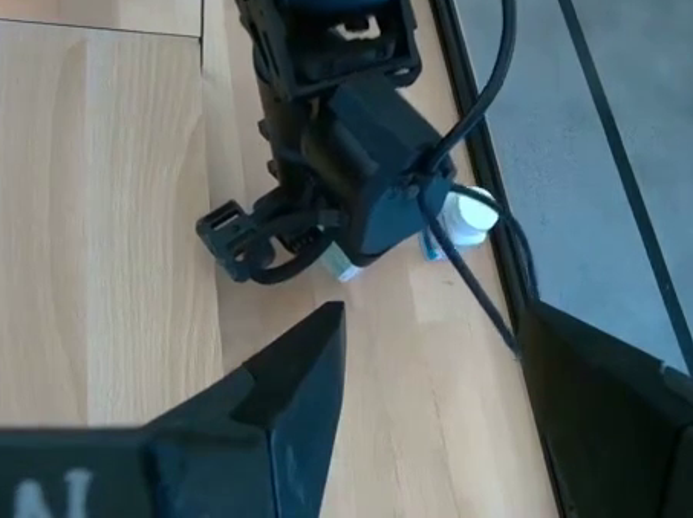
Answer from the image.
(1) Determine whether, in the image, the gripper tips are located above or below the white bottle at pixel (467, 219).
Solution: Below
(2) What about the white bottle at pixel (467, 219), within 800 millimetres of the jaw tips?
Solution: Yep
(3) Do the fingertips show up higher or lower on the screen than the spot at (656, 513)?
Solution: Higher
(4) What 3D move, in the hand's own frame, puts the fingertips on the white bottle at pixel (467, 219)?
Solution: 62 millimetres to the right / 76 millimetres down / 304 millimetres forward
